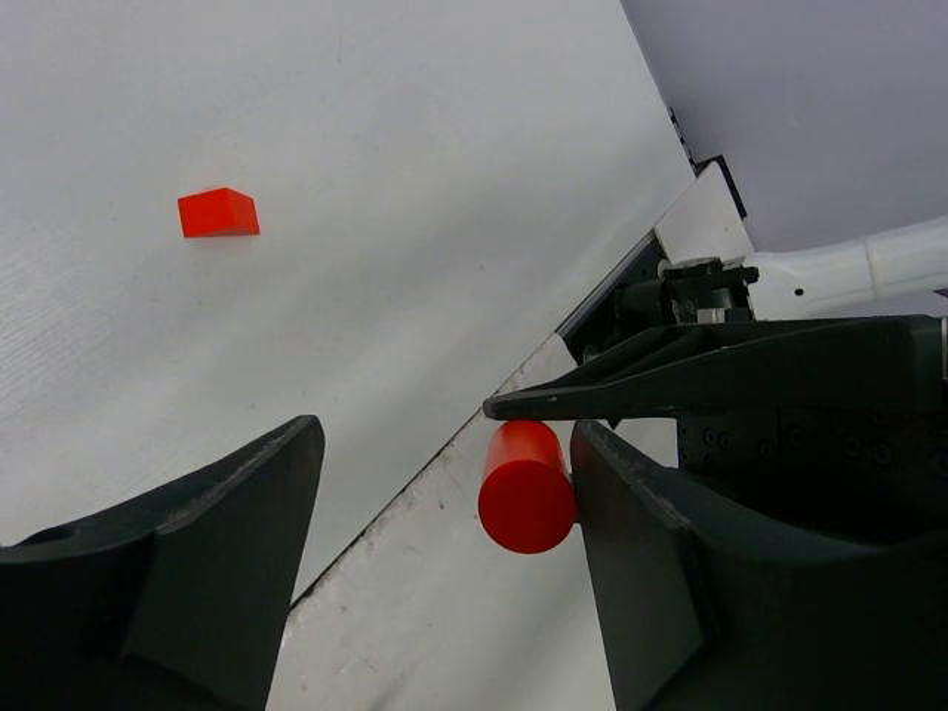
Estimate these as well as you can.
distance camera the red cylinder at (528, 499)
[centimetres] 14
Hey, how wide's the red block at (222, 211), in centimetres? 3
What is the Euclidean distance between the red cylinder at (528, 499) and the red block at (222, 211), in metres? 0.30
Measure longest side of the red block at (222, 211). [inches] 2
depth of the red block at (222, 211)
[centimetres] 36
